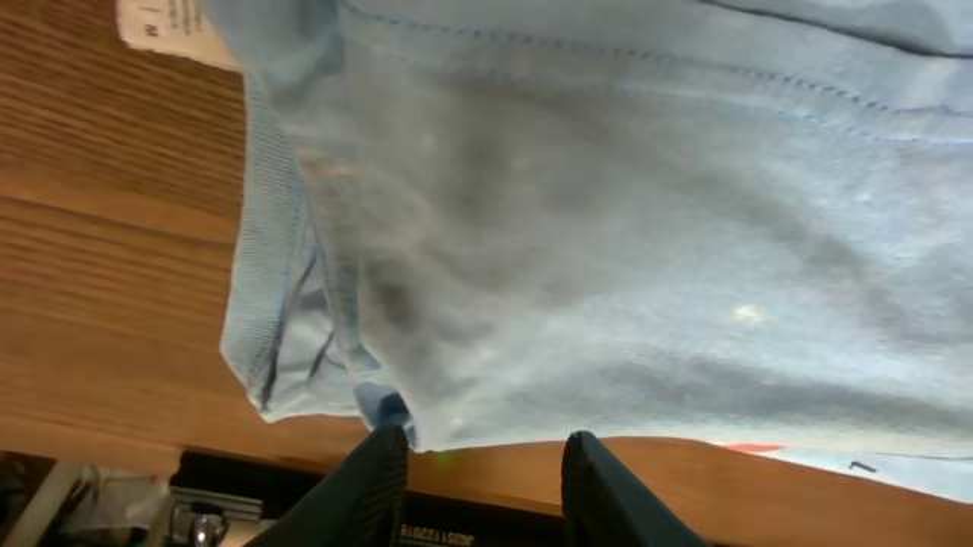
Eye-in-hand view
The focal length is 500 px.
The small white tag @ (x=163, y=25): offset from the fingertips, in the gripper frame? 0.065 m left, 0.074 m up, 0.041 m forward
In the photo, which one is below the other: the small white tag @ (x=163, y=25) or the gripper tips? the gripper tips
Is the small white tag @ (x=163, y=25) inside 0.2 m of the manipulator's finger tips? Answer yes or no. yes
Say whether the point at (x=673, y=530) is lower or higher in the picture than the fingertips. lower
